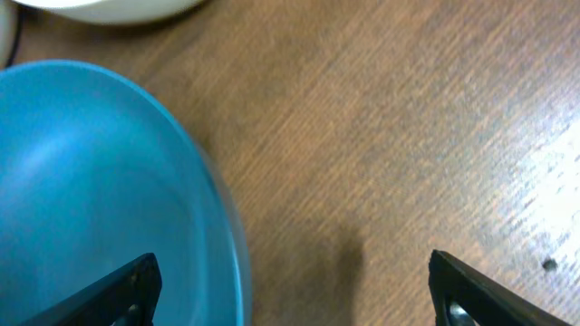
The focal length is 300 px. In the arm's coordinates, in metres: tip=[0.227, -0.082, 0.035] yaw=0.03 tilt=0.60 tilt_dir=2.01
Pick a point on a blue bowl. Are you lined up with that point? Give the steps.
Blue bowl: pixel (115, 195)
Going straight down, the gripper lands at: (313, 246)
Error right in the picture ≈ -0.114 m
Error up in the picture ≈ 0.023 m
Picture right, in the arm's axes = (cos(yaw), sin(yaw)) = (cos(0.03), sin(0.03)) = (1.000, 0.030)
Picture up, in the arm's axes = (-sin(yaw), cos(yaw)) = (-0.030, 1.000)
Move = error right × picture right + error up × picture up = -0.114 × (1.000, 0.030) + 0.023 × (-0.030, 1.000) = (-0.115, 0.020) m
Goal = tip + move = (0.227, -0.082) + (-0.115, 0.020) = (0.112, -0.062) m
Length of the move = √((-0.115)² + 0.020²) = 0.117 m
Lined up (within 0.02 m)? 0.117 ≥ 0.02, so no
